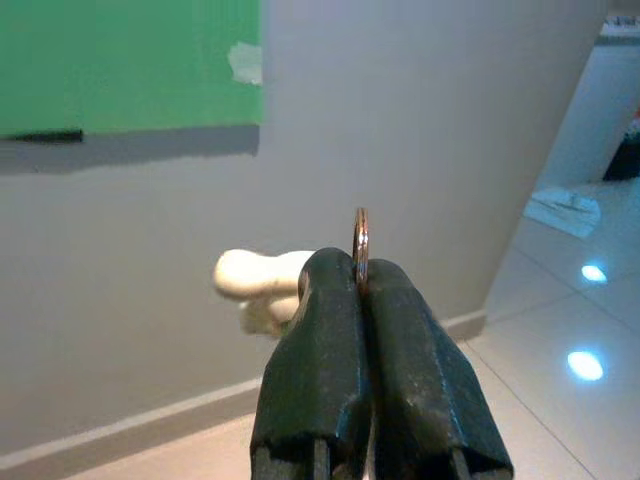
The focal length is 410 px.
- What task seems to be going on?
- The gripper is holding up a small item by a thin metal ring.
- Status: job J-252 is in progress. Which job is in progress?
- J-252
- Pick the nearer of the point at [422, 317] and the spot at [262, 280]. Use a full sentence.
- Weighing the point at [422, 317] against the spot at [262, 280] for camera distance, the nearer is the point at [422, 317].
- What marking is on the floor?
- thin straight tile lines
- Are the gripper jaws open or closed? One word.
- closed
